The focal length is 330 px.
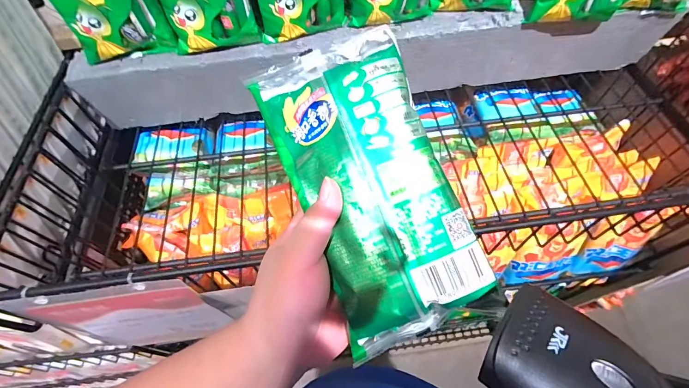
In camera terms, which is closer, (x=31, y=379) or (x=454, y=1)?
(x=454, y=1)

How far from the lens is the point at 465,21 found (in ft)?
1.343

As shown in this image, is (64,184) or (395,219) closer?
(395,219)

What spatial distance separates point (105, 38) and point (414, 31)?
13.79 inches

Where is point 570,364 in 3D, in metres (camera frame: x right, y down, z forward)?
(0.105, 0.079, 0.155)

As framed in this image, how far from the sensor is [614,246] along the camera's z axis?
521mm

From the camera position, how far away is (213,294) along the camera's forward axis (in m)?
0.324

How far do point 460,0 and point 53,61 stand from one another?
486 mm

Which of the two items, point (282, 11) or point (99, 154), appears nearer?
point (282, 11)

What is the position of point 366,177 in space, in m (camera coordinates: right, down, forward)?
(0.014, -0.010, 0.207)

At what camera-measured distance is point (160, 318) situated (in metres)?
0.356

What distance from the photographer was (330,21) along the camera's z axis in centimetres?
39.6

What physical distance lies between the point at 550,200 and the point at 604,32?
9.17 inches

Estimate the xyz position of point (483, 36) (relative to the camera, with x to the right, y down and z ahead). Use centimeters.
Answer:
(17.4, -19.8, 41.8)

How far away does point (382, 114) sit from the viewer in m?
0.211

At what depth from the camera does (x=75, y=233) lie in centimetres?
38.4

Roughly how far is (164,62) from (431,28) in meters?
0.325

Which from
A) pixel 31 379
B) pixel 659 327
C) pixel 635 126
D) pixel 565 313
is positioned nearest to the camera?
pixel 565 313

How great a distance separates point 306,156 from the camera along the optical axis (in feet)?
0.737

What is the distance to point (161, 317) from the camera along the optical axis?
352mm

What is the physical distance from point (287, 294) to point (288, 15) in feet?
1.043

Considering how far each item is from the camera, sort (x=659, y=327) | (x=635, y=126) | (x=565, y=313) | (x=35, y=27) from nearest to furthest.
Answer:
1. (x=565, y=313)
2. (x=35, y=27)
3. (x=635, y=126)
4. (x=659, y=327)

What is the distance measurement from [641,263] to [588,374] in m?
0.545
